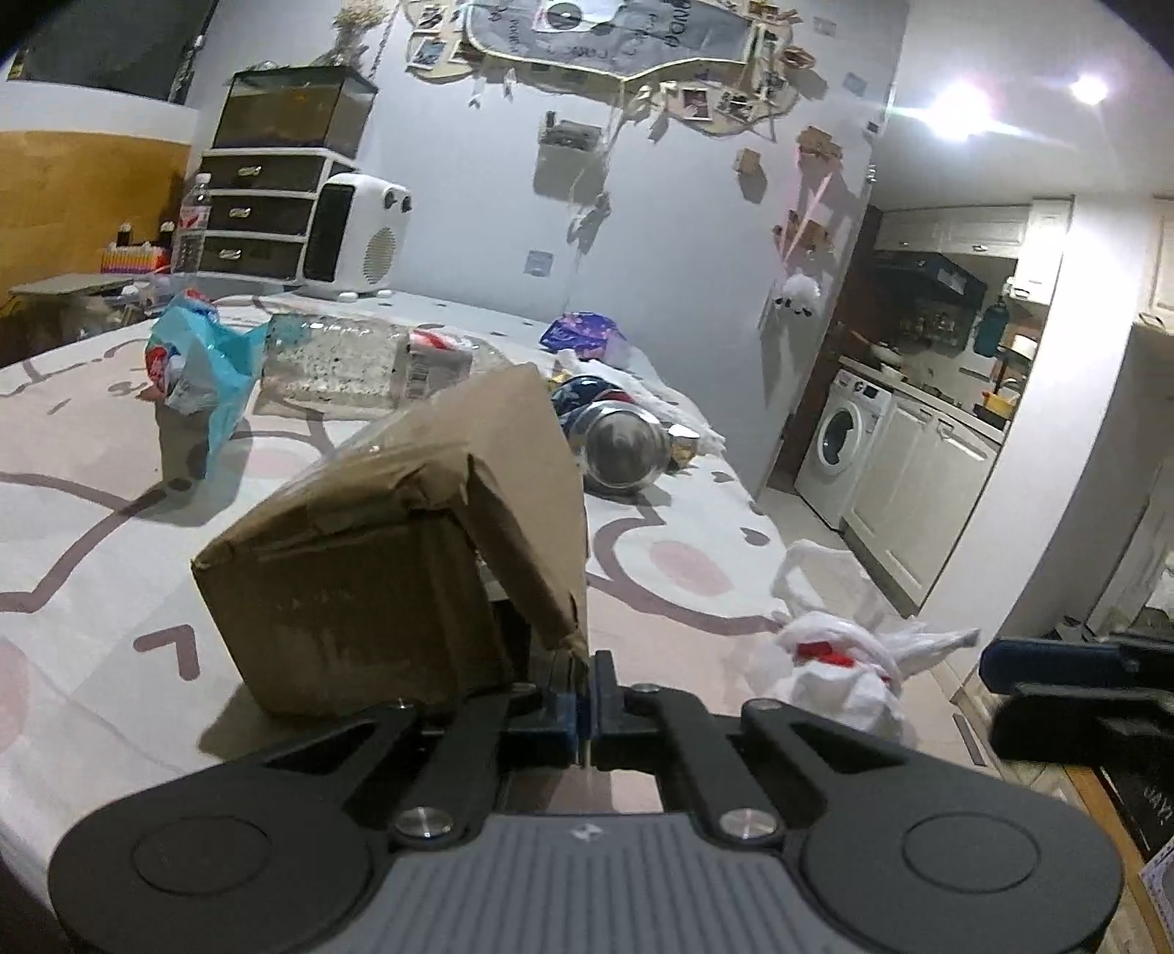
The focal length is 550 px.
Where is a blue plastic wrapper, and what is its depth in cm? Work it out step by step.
Pixel: (593, 336)
Edge pixels: (548, 327), (629, 345)
Size in the image = √((629 − 548)² + (345 − 327)²) = 83 px
True size ≈ 12.7 cm
Depth = focal length × true size ÷ size in the image = 550 × 12.7 ÷ 83 = 84.2 cm
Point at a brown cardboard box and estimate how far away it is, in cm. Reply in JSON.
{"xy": [344, 594], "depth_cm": 11.2}
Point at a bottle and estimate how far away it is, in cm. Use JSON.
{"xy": [193, 213], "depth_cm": 75.9}
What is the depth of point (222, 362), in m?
0.205
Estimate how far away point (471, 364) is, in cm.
39.0
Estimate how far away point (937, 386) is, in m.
2.688
